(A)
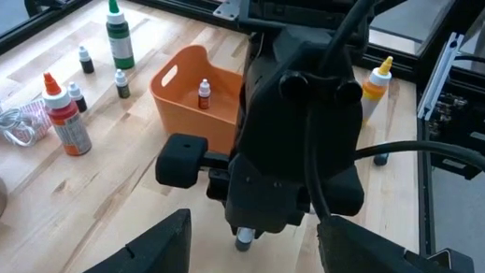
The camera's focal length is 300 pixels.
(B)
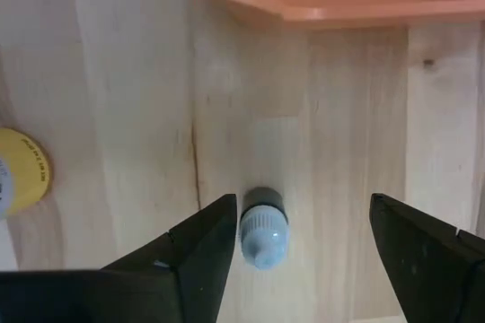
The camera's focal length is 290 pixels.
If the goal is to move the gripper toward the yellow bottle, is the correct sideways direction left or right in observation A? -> right
